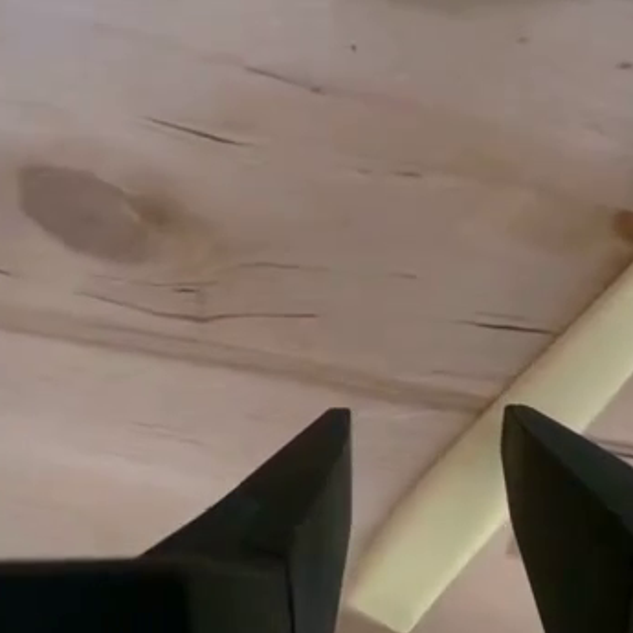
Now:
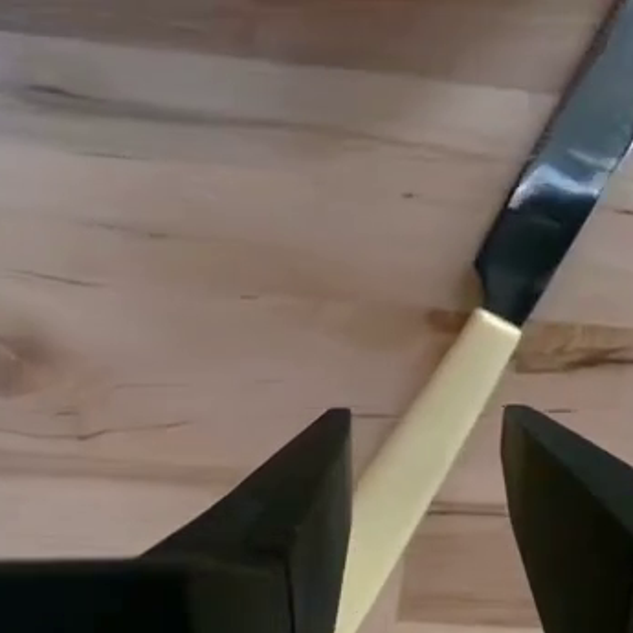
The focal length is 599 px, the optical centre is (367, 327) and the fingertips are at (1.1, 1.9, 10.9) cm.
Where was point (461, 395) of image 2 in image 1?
out of view
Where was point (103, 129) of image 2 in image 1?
out of view
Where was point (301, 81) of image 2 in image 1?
out of view
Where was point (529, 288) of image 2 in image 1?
out of view
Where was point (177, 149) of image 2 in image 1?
out of view
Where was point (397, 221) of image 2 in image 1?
[604, 97]
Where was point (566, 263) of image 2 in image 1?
out of view
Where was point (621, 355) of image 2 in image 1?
out of view
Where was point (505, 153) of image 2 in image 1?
out of view
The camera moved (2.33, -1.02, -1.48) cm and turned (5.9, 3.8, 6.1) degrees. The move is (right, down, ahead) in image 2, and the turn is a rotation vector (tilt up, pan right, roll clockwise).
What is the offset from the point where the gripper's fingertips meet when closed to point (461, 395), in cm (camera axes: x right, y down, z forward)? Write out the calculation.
Match in image 1: out of view, so can't triangulate
Depth by eye ~ 13.4 cm
Right of the camera = (x - centre x) * depth / focal length = (461 - 367) * 13.4 / 599 = 2.1 cm
Down from the camera = (y - centre y) * depth / focal length = (395 - 327) * 13.4 / 599 = 1.5 cm
Offset = (right, down, depth) - fingertips = (2.1, 1.5, 13.4) - (1.1, 1.9, 10.9) = (1.0, -0.4, 2.5) cm
Between the fingers? no
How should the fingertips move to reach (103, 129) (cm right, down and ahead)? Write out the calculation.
Match in image 1: out of view, so can't triangulate
Depth by eye ~ 11.3 cm
Right of the camera = (x - centre x) * depth / focal length = (103 - 367) * 11.3 / 599 = -5.0 cm
Down from the camera = (y - centre y) * depth / focal length = (129 - 327) * 11.3 / 599 = -3.7 cm
Offset = (right, down, depth) - fingertips = (-5.0, -3.7, 11.3) - (1.1, 1.9, 10.9) = (-6.1, -5.6, 0.4) cm
Between the fingers? no
